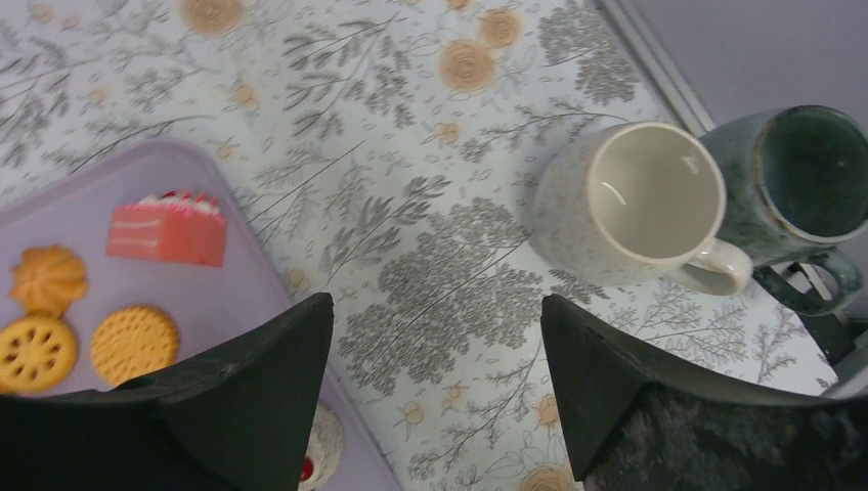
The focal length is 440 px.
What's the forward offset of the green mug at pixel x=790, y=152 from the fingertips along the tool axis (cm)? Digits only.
13.9
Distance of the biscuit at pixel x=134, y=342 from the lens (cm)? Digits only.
26.2
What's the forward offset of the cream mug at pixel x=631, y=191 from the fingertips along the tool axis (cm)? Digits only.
14.0
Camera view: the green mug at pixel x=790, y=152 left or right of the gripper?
right
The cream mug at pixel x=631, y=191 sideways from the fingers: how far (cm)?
right by 13.1
